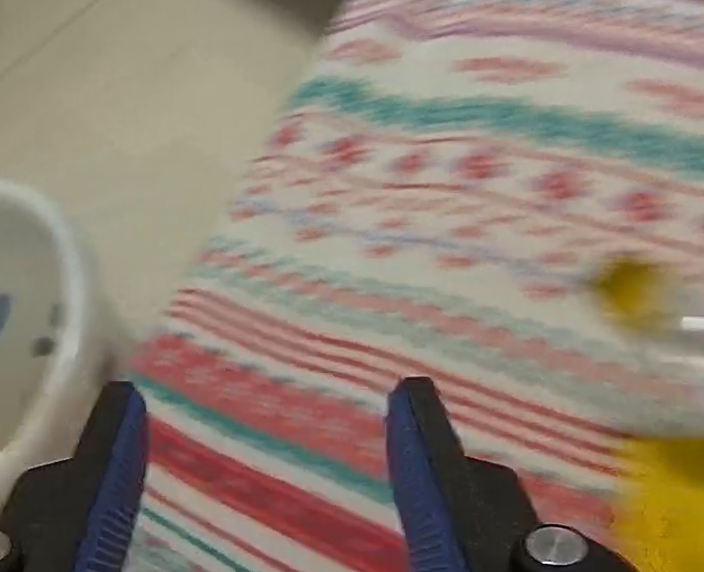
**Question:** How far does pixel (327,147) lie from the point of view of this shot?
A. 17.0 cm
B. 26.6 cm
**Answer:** B

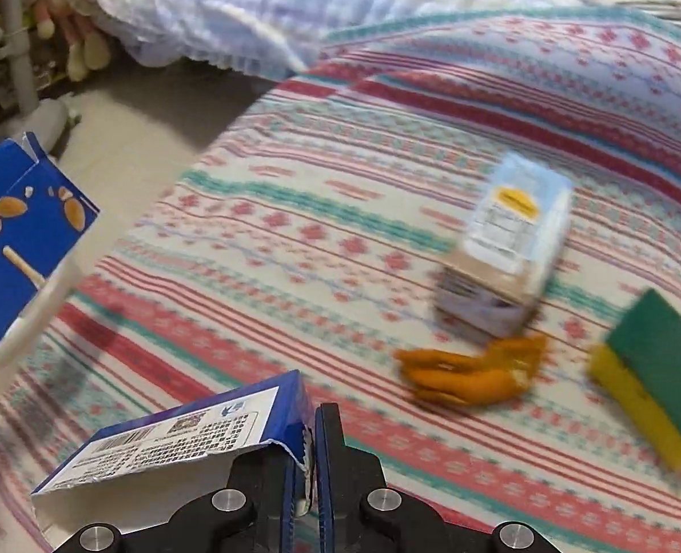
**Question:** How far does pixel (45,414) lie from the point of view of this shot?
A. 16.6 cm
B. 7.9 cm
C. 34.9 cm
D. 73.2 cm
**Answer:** A

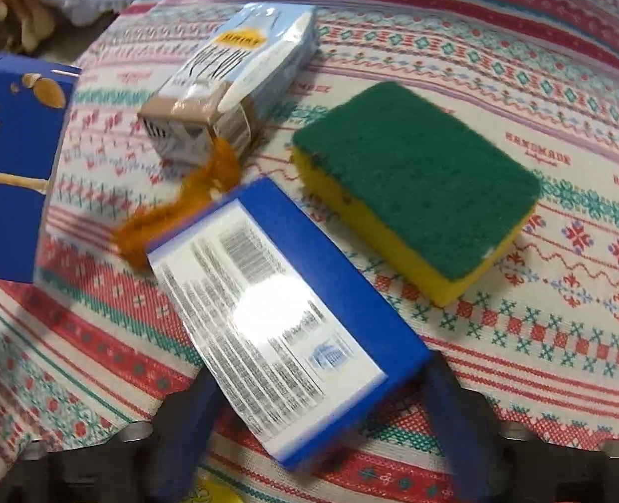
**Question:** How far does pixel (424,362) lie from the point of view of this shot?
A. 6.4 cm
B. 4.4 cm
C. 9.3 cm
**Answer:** C

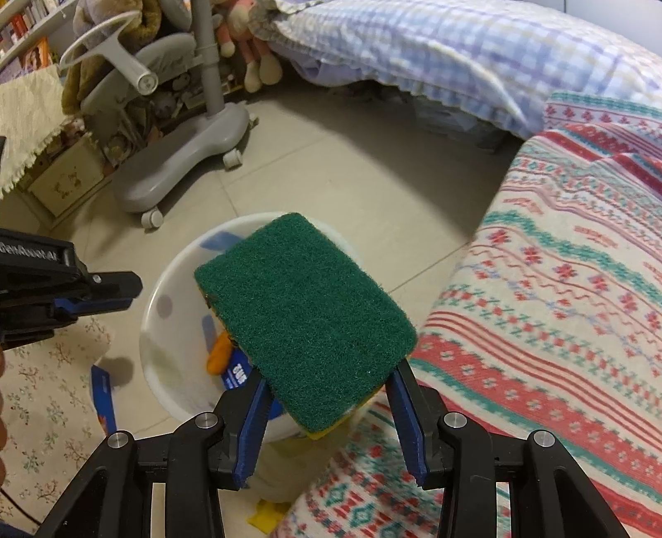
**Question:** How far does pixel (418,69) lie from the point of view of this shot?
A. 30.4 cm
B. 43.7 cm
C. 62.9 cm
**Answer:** B

